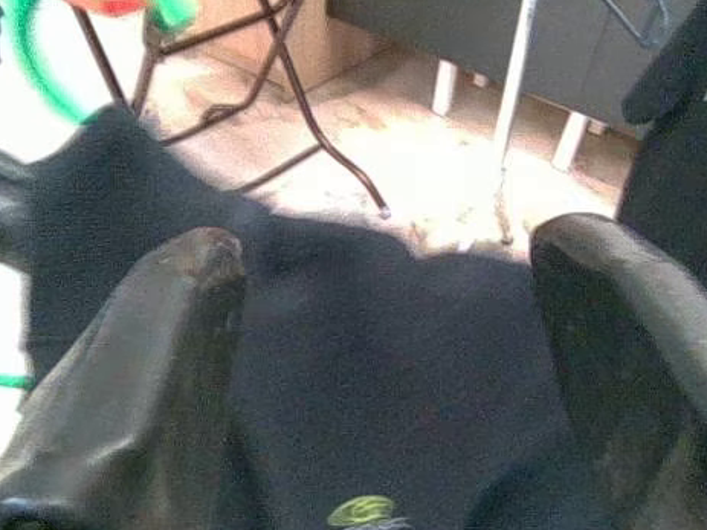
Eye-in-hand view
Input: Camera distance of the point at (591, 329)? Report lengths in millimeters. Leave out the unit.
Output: 81
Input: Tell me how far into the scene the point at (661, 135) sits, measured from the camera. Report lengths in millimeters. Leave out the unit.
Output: 942
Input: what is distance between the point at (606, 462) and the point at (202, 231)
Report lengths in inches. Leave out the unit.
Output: 2.5
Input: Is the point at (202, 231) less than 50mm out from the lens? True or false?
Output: false
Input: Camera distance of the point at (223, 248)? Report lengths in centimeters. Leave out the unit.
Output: 8.6
